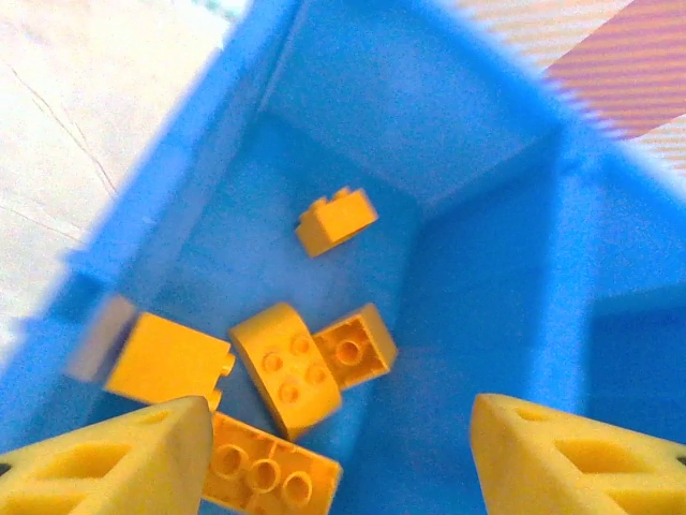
depth from camera for the spot at pixel column 511, row 322 -> 169 millimeters
How far back from the lens is the spot at pixel column 60, row 263? -> 190 millimeters
What's the camera depth reading for the spot at pixel column 371, row 30? -> 188 millimeters
How far into the scene is the spot at pixel column 179, row 55, counting from the camera? -> 242 millimeters
